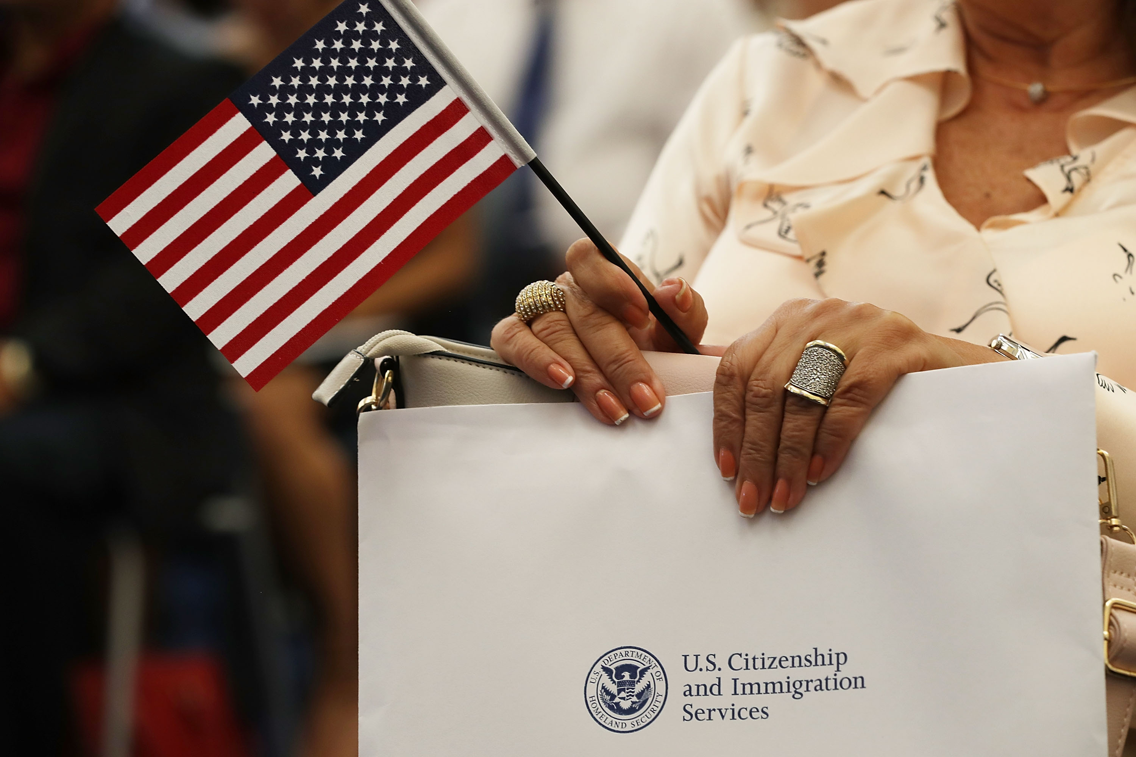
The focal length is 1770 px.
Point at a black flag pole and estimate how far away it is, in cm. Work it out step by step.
Location: (610, 253)
Edges: (531, 160), (694, 353)
Apparent size = √((694 - 531)² + (353 - 160)²) = 253 px
Actual size ≈ 11.0 cm
Distance from the camera = focal length × actual size / apparent size = 1770 × 11.0 / 253 = 77.0 cm
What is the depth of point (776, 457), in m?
0.717
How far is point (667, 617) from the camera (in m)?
0.723
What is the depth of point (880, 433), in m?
0.713
